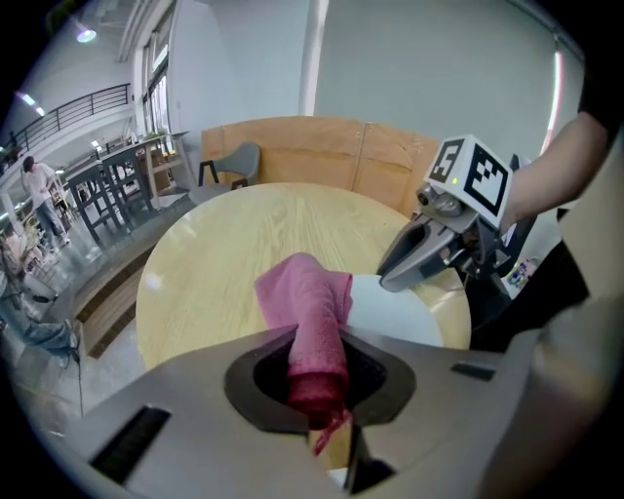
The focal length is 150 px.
Along the viewing direction, how far away is the surface at column 181, row 258 (millimeters)?

189 mm

distance from camera to the plate at column 396, row 313 (millimeters)?

161 mm

Is it the case that the surface at column 283, row 196 lies farther from the camera than the surface at column 224, row 142? (yes/no)

no

Find the depth of the surface at column 258, row 130. In millimeters, please.

915 mm

Estimate the camera's range to the surface at column 244, row 148. In millimeters, please.

1010 mm

The surface at column 416, row 270 — depth (millimeters)?

148 mm

Please tell me the depth of the surface at column 409, row 315 as seen from the camera. In millimeters, please.

158 mm

